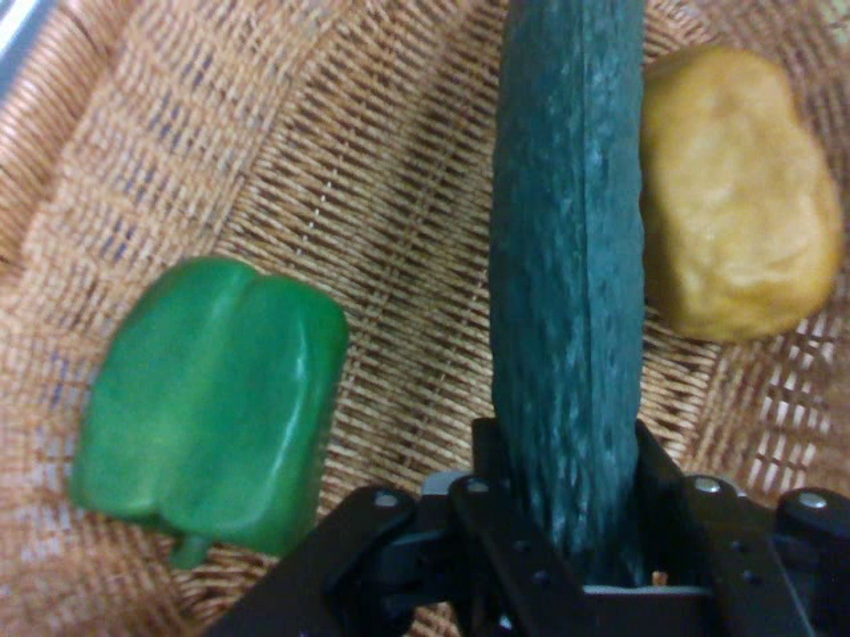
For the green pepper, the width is 61 millimetres.
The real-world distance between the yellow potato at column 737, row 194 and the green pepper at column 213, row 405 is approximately 154 millimetres.
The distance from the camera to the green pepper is 204 millimetres.
